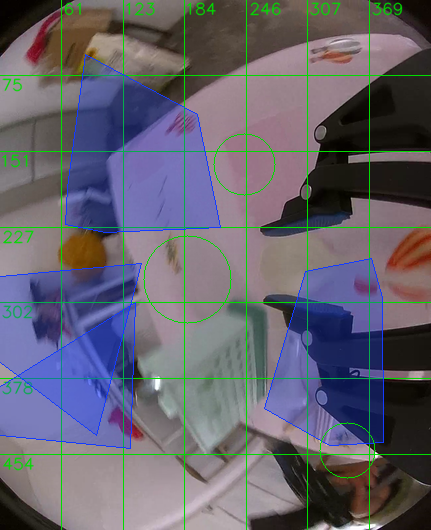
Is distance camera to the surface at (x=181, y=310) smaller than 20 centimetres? no
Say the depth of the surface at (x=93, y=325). Its depth is about 160.0 centimetres.
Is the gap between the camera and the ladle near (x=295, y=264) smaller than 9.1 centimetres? no
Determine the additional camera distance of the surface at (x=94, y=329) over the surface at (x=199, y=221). Close to 134.5 centimetres.
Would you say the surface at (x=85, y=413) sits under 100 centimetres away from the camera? no
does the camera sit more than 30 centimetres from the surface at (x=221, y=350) no
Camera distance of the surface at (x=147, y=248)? Its depth is about 39.4 centimetres.
